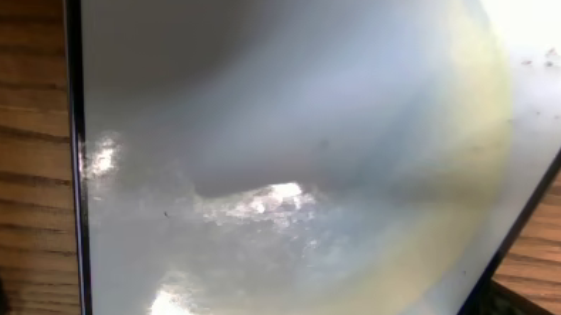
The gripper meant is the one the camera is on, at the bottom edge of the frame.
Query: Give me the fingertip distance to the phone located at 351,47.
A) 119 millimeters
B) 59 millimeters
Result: B)
